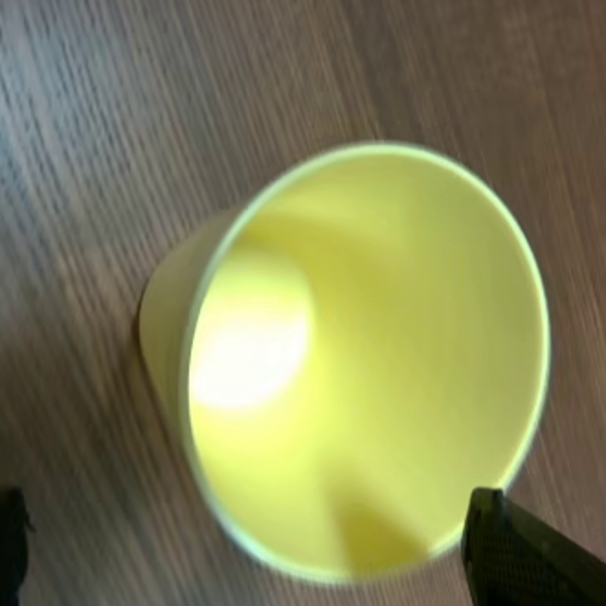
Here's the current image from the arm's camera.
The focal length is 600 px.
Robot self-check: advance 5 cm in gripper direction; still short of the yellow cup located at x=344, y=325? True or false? true
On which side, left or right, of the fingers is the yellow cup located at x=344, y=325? Going by the photo, right.
